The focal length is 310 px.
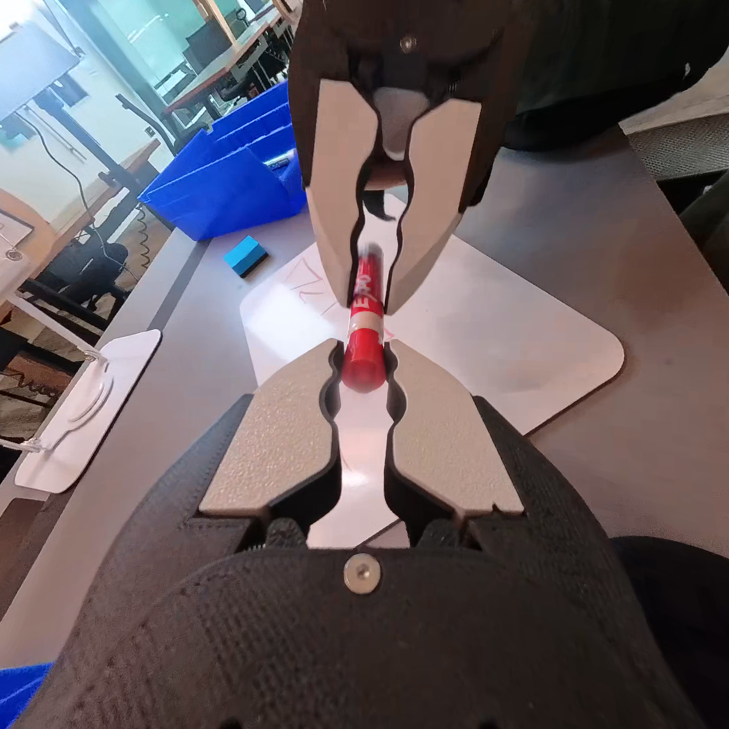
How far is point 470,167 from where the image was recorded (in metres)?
0.129

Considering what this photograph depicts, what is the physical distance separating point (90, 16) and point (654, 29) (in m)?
6.792

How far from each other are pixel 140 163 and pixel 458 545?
2.476 metres

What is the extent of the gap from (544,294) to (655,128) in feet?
1.055

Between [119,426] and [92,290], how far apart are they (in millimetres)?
2272

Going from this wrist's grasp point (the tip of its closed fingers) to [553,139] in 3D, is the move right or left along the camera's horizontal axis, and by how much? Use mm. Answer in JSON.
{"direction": "right", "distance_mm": 166}

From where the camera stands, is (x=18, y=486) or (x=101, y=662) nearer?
(x=101, y=662)

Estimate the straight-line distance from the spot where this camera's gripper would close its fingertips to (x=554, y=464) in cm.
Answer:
11.9

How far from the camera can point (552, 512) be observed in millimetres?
63

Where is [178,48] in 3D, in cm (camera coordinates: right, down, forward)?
(-282.2, -478.4, 463.5)

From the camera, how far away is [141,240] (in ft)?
11.566

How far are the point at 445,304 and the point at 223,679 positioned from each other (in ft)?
0.781

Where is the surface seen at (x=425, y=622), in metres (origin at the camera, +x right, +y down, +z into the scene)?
(0.009, 0.038, 0.045)

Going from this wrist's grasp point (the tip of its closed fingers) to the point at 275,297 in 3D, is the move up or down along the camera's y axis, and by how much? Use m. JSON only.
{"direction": "up", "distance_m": 0.069}

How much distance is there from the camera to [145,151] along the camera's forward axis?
178.0 centimetres

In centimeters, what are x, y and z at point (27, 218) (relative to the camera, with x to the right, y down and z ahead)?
(-39.2, -17.0, 35.5)

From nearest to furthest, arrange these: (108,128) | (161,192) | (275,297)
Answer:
(275,297) < (161,192) < (108,128)

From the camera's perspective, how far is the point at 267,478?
0.069m

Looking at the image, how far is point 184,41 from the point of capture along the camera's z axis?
4585 millimetres

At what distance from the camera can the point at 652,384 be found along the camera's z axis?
160mm

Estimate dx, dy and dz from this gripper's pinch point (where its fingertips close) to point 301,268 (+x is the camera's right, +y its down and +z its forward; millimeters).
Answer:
(-75, -106, 222)

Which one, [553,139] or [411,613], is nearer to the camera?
[411,613]

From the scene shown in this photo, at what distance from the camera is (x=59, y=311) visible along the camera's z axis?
2056 millimetres

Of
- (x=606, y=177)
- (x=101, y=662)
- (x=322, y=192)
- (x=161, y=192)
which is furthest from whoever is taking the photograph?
(x=161, y=192)

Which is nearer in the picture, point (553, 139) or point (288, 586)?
point (288, 586)

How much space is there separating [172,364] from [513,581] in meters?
0.431

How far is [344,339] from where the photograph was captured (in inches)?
10.80
